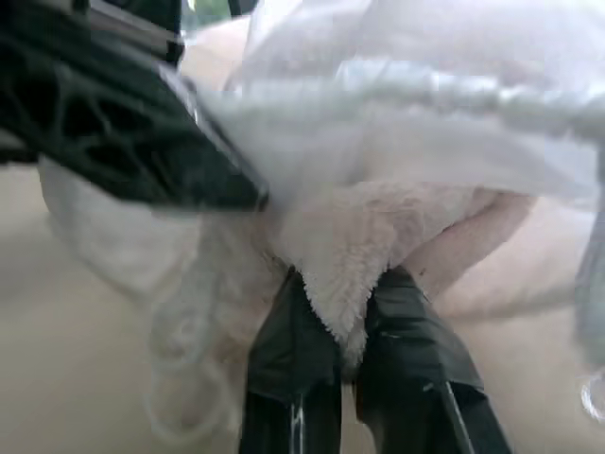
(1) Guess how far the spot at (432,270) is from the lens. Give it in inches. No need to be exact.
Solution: approx. 4 inches
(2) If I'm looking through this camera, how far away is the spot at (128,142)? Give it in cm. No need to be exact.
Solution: approx. 8 centimetres
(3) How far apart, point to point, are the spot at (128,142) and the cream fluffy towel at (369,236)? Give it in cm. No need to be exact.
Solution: approx. 5 centimetres
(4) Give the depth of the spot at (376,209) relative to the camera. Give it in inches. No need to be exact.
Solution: approx. 3 inches
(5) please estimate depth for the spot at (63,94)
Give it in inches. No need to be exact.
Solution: approx. 3 inches
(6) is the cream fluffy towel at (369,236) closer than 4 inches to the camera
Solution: yes
